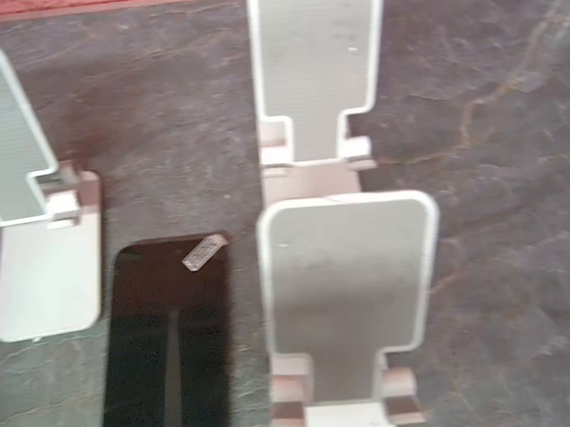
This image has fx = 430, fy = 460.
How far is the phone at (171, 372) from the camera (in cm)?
25.9
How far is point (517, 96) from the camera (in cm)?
32.5
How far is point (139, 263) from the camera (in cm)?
27.9
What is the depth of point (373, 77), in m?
0.235
